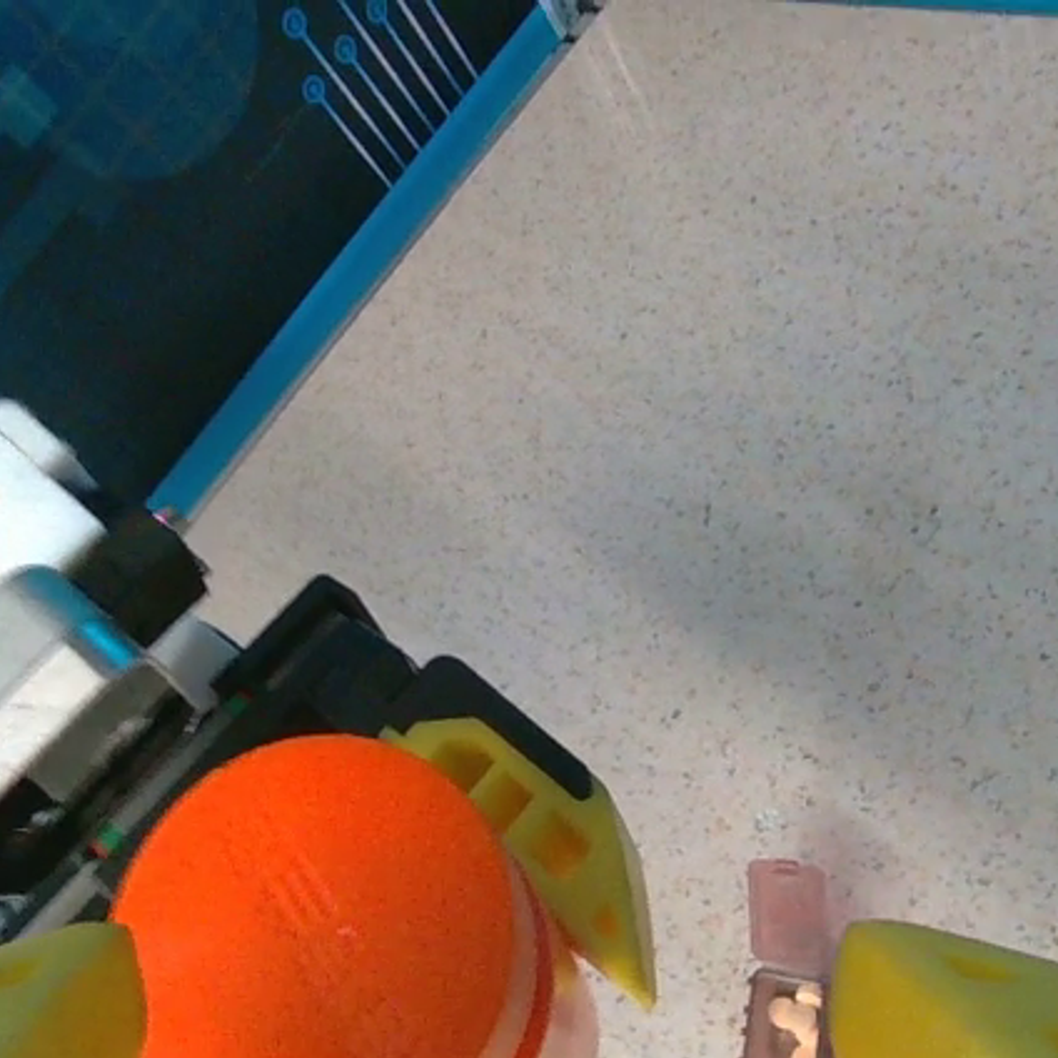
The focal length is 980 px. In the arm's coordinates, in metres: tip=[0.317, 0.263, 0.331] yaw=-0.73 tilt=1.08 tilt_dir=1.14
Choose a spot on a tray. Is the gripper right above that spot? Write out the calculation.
Tray: at (792, 1004)
Spot straight below the gripper: (538, 989)
Gap right in the picture ≈ -0.040 m (measured parallel to the ground, though from here the point appears right of the landing spot)
Gap up in the picture ≈ 0.040 m
Picture right, in the arm's axes = (cos(yaw), sin(yaw)) = (cos(-0.73), sin(-0.73)) = (0.745, -0.667)
Picture up, in the arm's axes = (-sin(yaw), cos(yaw)) = (0.667, 0.745)
Move = gap right × picture right + gap up × picture up = -0.040 × (0.745, -0.667) + 0.040 × (0.667, 0.745) = (-0.003, 0.056) m
Goal = tip + move = (0.317, 0.263) + (-0.003, 0.056) = (0.314, 0.319) m
Length of the move = √((-0.003)² + 0.056²) = 0.056 m
Lined up (within 0.02 m)? 0.056 ≥ 0.02, so no
